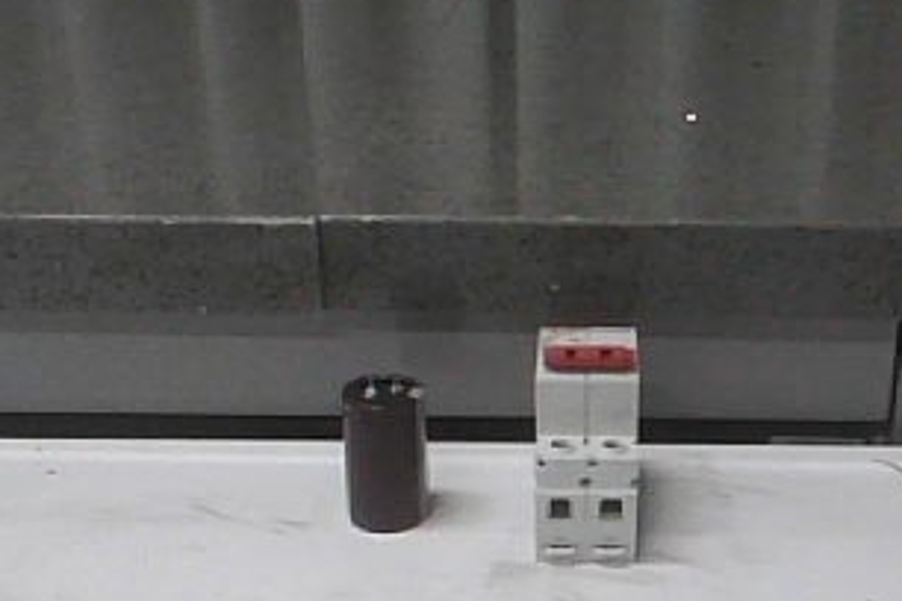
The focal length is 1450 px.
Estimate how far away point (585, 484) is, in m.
0.494
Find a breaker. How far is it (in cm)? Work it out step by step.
Position in the image: (582, 366)
Edges: (586, 328), (586, 561)
Size in pixels = 561 − 328 = 233 px
Actual size ≈ 8.1 cm
Depth = focal length × actual size / size in pixels = 1450 × 8.1 / 233 = 50.4 cm
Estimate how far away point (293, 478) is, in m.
0.567
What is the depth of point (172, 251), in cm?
56.2
